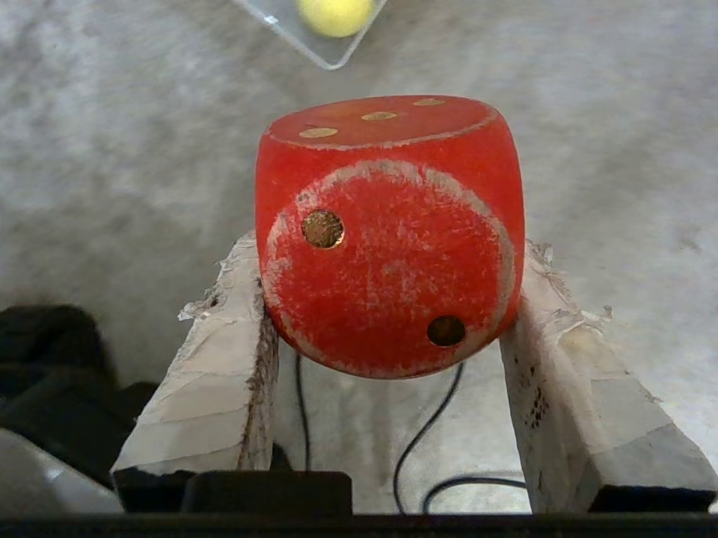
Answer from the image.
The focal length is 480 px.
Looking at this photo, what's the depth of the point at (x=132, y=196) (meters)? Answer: Around 0.472 meters
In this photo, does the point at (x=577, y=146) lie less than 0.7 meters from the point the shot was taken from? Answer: Yes
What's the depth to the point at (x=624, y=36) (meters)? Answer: Around 0.431 meters
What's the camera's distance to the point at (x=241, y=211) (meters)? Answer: Around 0.473 meters
